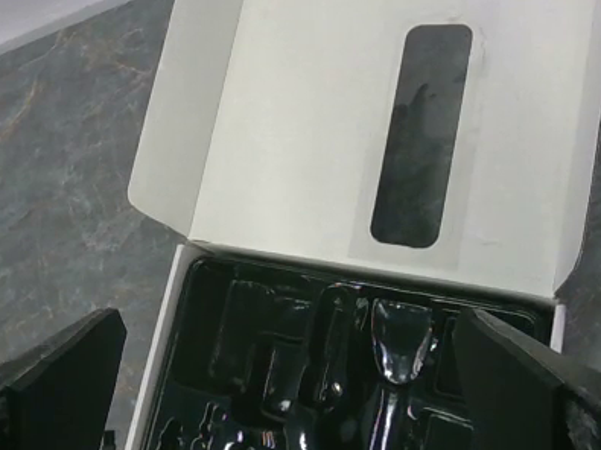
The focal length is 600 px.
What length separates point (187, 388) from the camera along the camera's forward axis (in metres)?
0.42

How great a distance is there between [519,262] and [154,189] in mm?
252

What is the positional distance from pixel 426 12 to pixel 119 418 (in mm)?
407

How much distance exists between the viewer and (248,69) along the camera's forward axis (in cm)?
45.6

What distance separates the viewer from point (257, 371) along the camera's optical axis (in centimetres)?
42.5

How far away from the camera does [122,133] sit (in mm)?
595

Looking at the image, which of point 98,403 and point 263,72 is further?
point 263,72

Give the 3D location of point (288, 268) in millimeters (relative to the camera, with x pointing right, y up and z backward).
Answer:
(-9, -31, -423)

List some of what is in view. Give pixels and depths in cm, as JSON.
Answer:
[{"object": "white cardboard box", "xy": [390, 133], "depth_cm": 39.8}]

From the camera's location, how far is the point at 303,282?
41.7cm

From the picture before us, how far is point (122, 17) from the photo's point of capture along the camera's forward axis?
2.101 feet

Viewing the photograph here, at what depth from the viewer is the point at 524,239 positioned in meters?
0.35

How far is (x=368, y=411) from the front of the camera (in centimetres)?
37.2

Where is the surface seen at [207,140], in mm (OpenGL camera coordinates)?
(-71, 64, -454)

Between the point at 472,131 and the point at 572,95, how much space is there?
0.199ft

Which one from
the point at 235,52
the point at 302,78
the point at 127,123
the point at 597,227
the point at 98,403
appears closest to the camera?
the point at 98,403

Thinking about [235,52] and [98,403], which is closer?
[98,403]

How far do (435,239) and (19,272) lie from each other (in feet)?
1.45
